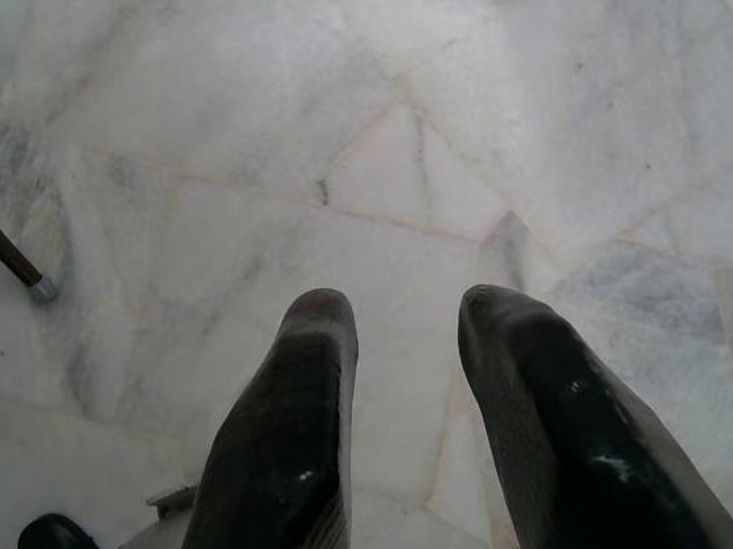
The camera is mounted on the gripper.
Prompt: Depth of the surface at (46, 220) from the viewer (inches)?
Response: Its depth is about 27in.

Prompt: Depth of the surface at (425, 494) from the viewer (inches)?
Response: Its depth is about 25in.

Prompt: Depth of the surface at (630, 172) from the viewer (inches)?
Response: Its depth is about 27in.

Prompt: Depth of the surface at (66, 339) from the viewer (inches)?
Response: Its depth is about 26in.

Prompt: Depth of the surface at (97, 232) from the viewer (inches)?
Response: Its depth is about 27in.

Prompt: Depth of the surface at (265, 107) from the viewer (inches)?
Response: Its depth is about 27in.

